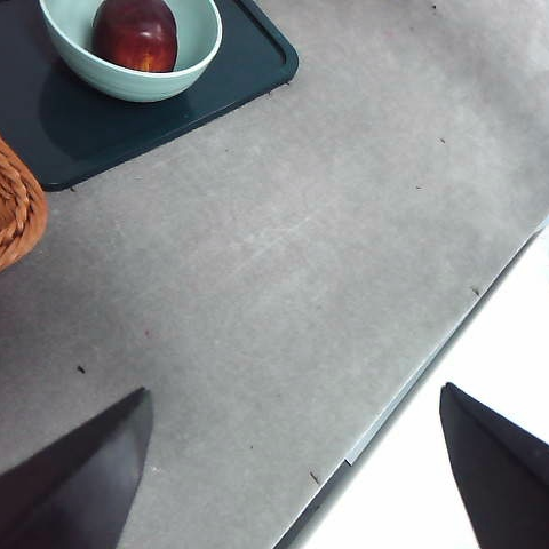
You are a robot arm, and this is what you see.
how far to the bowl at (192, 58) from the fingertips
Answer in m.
0.34 m.
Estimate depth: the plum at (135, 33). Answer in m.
0.35 m.
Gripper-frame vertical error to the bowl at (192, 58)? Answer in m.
Up 0.09 m.
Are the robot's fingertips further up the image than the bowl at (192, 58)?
No.
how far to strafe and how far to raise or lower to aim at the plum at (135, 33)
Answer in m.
Left 0.11 m, then up 0.10 m.
